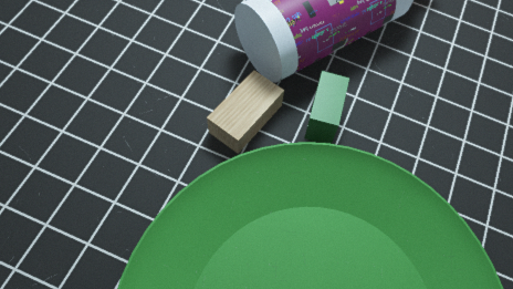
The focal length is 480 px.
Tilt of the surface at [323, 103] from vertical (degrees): 90
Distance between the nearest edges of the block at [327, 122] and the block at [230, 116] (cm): 2.4
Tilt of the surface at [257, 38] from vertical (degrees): 0
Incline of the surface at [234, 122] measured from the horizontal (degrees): 0
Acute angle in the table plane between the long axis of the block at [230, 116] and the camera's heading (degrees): 34
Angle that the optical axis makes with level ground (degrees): 64
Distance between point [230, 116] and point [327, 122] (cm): 7.2
